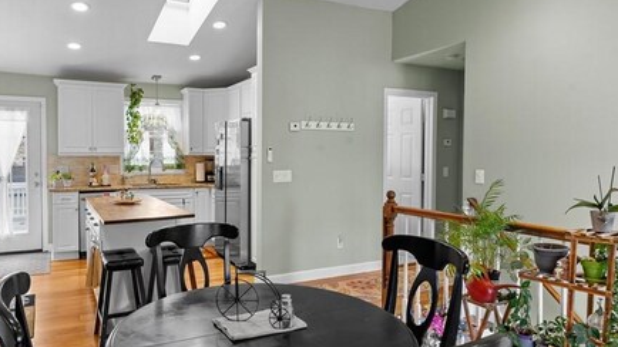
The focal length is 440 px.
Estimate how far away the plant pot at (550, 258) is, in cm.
248.2
